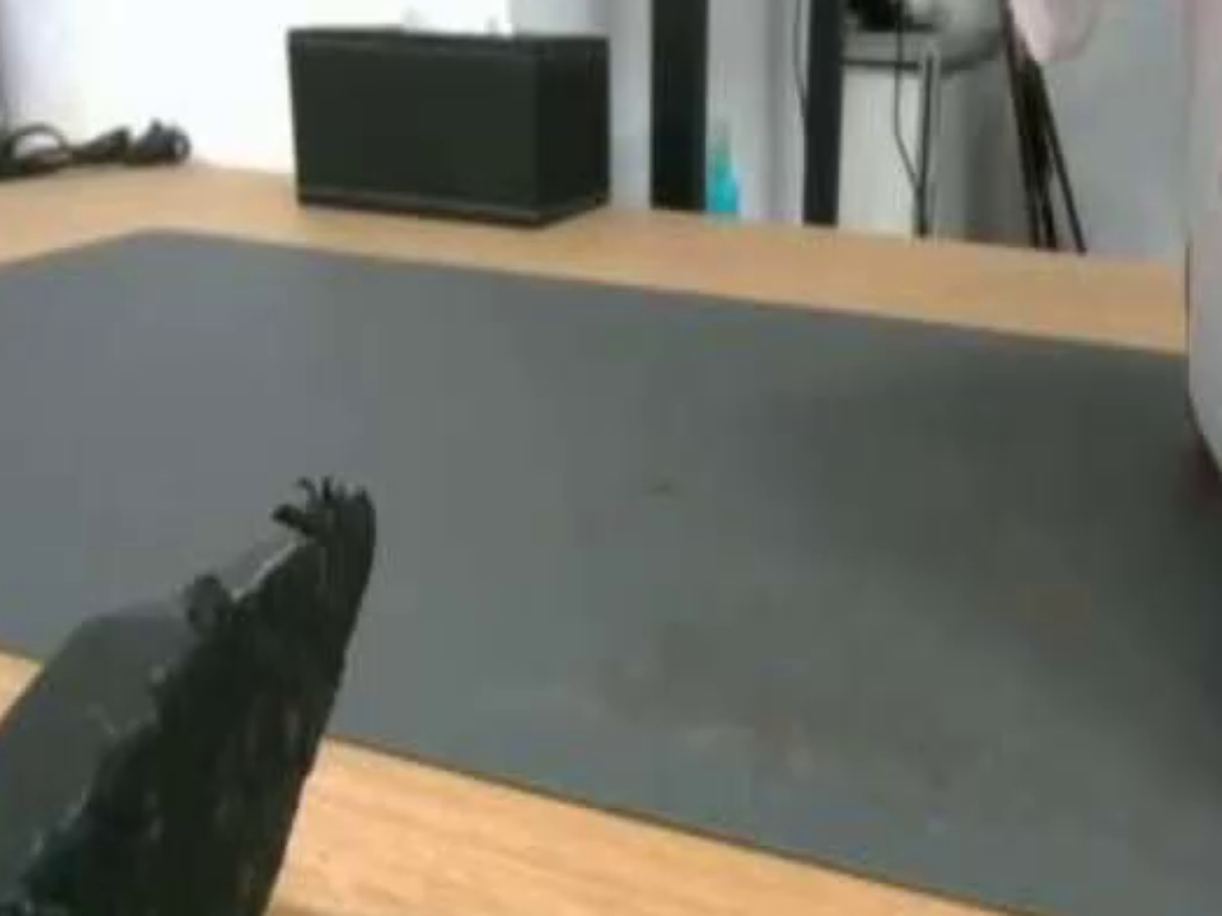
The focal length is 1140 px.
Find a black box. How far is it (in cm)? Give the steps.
Location: (417, 122)
Edges: (294, 118), (609, 133)
Size in the image = √((609 − 294)² + (133 − 118)²) = 315 px
Real size ≈ 22.8 cm
Depth = focal length × real size ÷ size in the image = 1140 × 22.8 ÷ 315 = 82.5 cm
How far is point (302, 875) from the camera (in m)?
0.242
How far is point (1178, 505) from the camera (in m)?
0.407
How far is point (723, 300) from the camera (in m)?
0.634
